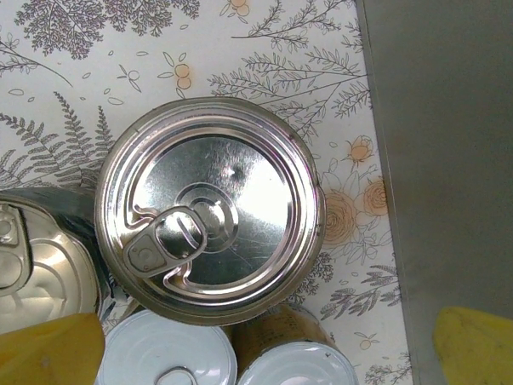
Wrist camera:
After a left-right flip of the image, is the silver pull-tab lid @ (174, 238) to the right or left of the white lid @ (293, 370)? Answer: Right
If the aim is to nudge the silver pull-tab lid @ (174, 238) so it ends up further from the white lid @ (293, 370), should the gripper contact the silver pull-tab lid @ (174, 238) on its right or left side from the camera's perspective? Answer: Right
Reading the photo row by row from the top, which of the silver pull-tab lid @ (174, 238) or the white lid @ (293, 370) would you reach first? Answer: The silver pull-tab lid
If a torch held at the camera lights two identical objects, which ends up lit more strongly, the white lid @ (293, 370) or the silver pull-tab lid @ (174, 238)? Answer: The silver pull-tab lid
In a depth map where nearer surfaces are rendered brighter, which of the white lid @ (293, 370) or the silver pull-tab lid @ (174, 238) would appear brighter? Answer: The silver pull-tab lid
